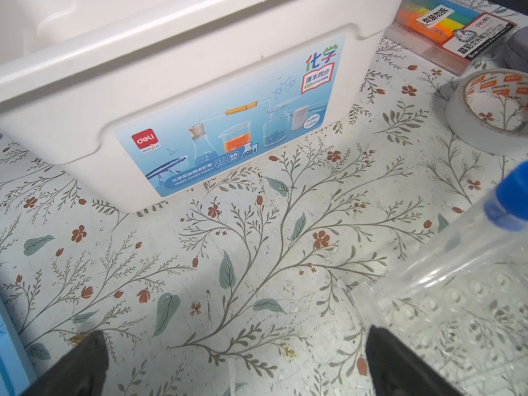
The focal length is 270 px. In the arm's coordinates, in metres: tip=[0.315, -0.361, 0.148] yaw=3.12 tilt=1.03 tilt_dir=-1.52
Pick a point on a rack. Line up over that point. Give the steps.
Rack: at (494, 312)
Where the gripper would land: (254, 360)
Offset right in the picture ≈ 0.182 m
Offset up in the picture ≈ 0.027 m
Picture right, in the arm's axes = (cos(yaw), sin(yaw)) = (cos(3.12), sin(3.12)) = (-1.000, 0.022)
Picture up, in the arm's axes = (-sin(yaw), cos(yaw)) = (-0.022, -1.000)
Move = offset right × picture right + offset up × picture up = 0.182 × (-1.000, 0.022) + 0.027 × (-0.022, -1.000) = (-0.183, -0.023) m
Target = tip + move = (0.315, -0.361) + (-0.183, -0.023) = (0.132, -0.384) m
Distance to move = √((-0.183)² + (-0.023)²) = 0.184 m
Lined up already (within 0.02 m)? 0.184 ≥ 0.02, so no
